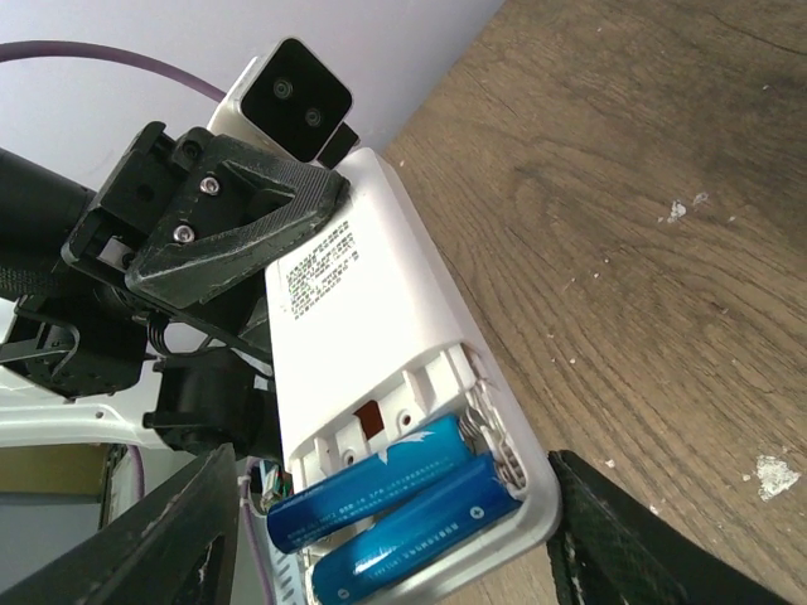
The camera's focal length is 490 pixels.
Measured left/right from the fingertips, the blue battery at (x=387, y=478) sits 4 mm to the left.
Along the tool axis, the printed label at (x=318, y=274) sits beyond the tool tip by 55 mm.
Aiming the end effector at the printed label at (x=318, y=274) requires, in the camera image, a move up.
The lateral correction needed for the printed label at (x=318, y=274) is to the left.
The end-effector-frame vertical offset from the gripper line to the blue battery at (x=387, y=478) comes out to 3 mm up.
